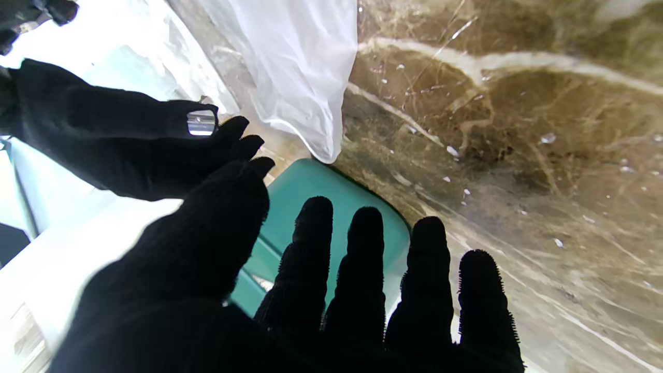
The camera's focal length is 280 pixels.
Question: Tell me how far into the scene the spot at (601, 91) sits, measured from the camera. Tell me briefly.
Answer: 0.075 m or so.

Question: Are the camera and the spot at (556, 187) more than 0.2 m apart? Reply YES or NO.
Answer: NO

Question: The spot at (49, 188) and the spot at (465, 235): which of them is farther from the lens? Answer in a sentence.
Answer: The farther one is the spot at (49, 188).

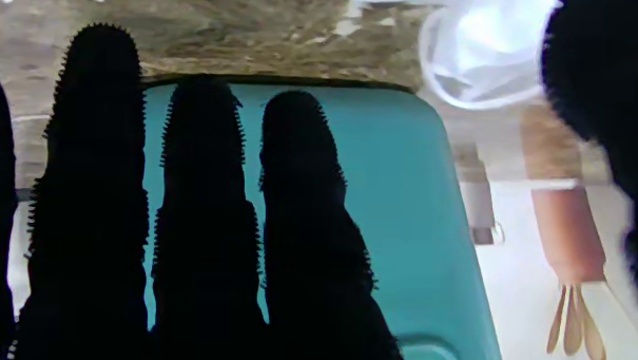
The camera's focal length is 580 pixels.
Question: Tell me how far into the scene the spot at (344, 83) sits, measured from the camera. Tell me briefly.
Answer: 0.235 m or so.

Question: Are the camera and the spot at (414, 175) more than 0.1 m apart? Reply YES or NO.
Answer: YES

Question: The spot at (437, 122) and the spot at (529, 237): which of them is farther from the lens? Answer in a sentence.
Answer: The farther one is the spot at (529, 237).

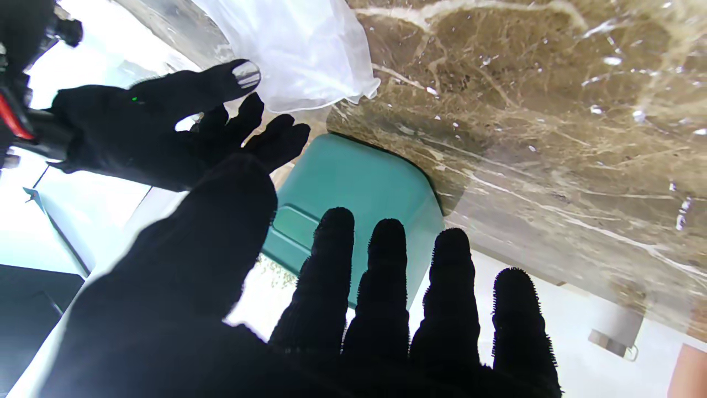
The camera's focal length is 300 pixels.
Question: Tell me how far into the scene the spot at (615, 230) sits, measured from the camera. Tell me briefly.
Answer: 0.217 m or so.

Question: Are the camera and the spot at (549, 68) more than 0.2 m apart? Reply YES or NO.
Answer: NO

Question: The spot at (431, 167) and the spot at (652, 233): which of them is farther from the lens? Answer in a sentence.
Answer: The farther one is the spot at (431, 167).

